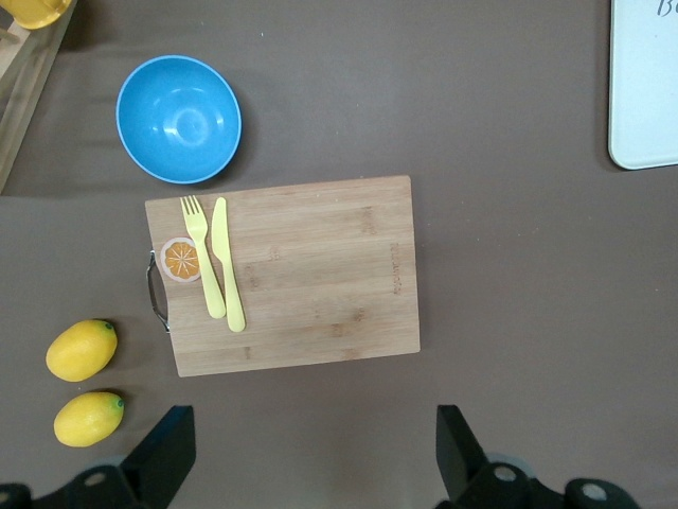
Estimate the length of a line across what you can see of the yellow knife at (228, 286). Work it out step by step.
Actual size ≈ 16.5 cm
Edges: (216, 204), (236, 331)
Apparent size = √((236 - 216)² + (331 - 204)²) = 129 px
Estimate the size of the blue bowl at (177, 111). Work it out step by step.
Actual size ≈ 13.3 cm
Edges: (135, 162), (221, 77)
Apparent size = √((221 - 135)² + (162 - 77)²) = 121 px
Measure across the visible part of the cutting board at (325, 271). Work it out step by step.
Actual size ≈ 32.4 cm
Edges: (164, 288), (415, 263)
Apparent size = √((415 - 164)² + (288 - 263)²) = 252 px
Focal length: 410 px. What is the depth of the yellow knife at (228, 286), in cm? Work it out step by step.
Depth = focal length · actual size / apparent size = 410 · 16.5 / 129 = 52.4 cm
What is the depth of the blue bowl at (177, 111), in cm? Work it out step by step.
Depth = focal length · actual size / apparent size = 410 · 13.3 / 121 = 45.1 cm
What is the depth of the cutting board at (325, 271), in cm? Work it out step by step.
Depth = focal length · actual size / apparent size = 410 · 32.4 / 252 = 52.7 cm
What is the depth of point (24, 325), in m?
0.54
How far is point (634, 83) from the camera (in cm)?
51.2
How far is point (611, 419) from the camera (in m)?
0.61
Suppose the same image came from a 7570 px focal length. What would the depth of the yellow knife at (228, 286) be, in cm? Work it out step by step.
Depth = focal length · actual size / apparent size = 7570 · 16.5 / 129 = 968.3 cm
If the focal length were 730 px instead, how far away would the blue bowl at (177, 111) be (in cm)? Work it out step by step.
Depth = focal length · actual size / apparent size = 730 · 13.3 / 121 = 80.2 cm
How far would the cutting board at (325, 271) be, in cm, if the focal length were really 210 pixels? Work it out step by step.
Depth = focal length · actual size / apparent size = 210 · 32.4 / 252 = 27.0 cm
